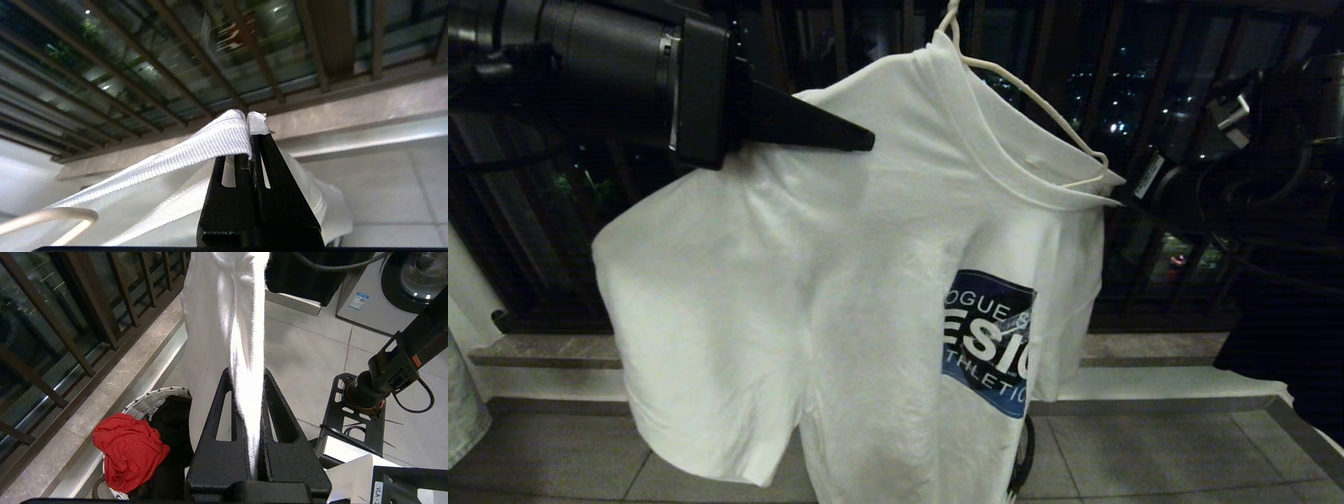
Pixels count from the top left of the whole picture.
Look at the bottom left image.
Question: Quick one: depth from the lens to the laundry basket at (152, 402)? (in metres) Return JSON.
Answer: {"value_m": 0.812}

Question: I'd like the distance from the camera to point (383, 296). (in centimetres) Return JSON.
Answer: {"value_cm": 141.9}

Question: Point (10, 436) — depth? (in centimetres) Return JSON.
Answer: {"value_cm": 66.7}

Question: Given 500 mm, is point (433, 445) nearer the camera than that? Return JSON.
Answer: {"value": false}

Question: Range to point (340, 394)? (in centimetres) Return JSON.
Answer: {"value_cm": 70.4}

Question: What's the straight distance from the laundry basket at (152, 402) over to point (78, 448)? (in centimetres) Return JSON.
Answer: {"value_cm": 27.4}

